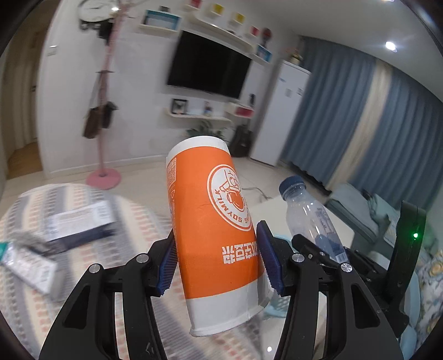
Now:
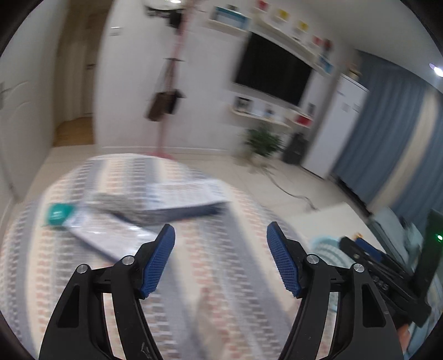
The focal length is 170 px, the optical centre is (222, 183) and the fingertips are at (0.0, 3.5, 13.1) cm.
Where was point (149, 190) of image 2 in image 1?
[50, 222]
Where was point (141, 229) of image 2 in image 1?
[44, 259]
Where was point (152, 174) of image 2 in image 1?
[61, 203]
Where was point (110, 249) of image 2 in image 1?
[28, 278]
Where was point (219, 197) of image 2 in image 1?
[104, 220]
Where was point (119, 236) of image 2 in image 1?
[32, 266]
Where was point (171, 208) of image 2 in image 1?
[63, 237]
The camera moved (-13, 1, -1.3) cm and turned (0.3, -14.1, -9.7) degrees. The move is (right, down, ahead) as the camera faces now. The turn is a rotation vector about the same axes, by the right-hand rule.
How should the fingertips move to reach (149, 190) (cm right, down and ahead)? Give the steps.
In image 1: (50, 222)
Lens distortion: too large to triangulate
Depth ≈ 23.2 cm
Right of the camera ≈ -10.5 cm
Down from the camera ≈ 1.1 cm
From the fingertips = (right, down, depth) - fingertips = (-10.5, 1.1, 23.2) - (0.0, 3.5, 13.1) = (-10.5, -2.4, 10.1) cm
Would closing now pinch that exact spot? no
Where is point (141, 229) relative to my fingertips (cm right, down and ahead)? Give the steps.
In image 1: (44, 259)
Lens distortion: too large to triangulate
Depth ≈ 18.6 cm
Right of the camera ≈ -9.9 cm
Down from the camera ≈ 5.7 cm
From the fingertips = (right, down, depth) - fingertips = (-9.9, 5.7, 18.6) - (0.0, 3.5, 13.1) = (-9.9, 2.2, 5.5) cm
Would closing now pinch that exact spot? no
